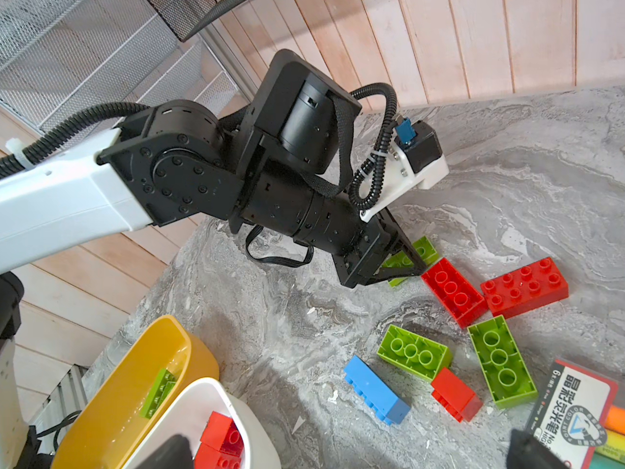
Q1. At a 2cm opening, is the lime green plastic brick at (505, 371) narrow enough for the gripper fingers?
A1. no

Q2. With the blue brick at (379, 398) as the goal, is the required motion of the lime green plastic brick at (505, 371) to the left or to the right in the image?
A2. left

